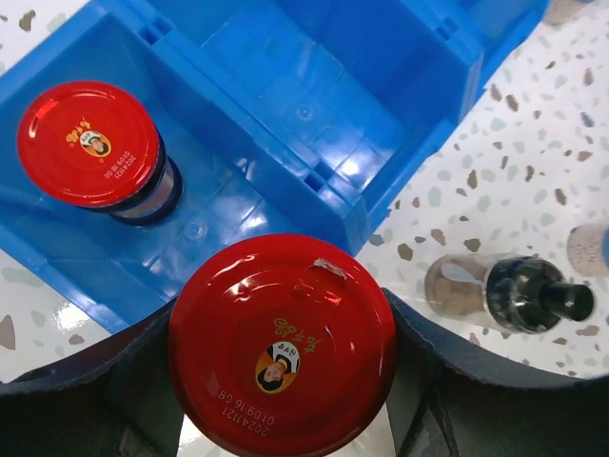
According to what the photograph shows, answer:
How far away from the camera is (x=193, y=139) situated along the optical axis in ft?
1.09

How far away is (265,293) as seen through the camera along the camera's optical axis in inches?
4.04

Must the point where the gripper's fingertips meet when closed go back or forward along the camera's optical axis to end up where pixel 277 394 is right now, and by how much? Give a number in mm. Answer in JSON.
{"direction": "back", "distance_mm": 44}

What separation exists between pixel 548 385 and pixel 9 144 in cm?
29.4

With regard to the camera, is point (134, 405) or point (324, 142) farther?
point (324, 142)

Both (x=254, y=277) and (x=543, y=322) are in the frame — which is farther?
(x=543, y=322)

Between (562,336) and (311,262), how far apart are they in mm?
421

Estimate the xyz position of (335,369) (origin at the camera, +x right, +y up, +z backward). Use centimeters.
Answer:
(0.7, -3.9, -10.4)

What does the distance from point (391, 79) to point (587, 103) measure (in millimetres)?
274

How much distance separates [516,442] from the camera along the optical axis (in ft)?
0.17

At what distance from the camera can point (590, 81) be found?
43.9cm

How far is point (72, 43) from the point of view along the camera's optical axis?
0.702 ft

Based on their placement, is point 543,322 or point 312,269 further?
point 543,322

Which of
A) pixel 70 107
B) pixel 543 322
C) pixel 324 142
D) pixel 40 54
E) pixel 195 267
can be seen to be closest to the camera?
pixel 70 107

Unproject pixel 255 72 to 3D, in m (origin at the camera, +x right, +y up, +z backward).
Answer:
(-0.052, 0.150, -0.349)

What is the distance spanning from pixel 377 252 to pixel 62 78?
11.13 inches

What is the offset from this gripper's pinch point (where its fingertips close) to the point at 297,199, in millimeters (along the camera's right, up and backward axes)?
(-2, 48, -124)

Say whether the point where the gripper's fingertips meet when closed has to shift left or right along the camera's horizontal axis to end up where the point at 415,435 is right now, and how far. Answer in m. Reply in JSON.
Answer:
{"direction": "right", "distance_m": 0.034}

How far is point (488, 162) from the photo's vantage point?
1.312 ft

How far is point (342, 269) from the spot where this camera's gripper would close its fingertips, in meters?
0.05

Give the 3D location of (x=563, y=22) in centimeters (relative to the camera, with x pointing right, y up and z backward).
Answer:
(29.7, 24.5, -43.1)

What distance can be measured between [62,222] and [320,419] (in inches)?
11.11

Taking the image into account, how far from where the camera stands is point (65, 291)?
0.20m

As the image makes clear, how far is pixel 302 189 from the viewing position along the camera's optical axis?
9.82 inches

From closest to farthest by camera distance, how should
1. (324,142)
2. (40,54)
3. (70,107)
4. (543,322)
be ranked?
(70,107) < (40,54) < (543,322) < (324,142)

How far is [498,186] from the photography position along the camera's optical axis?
0.40 metres
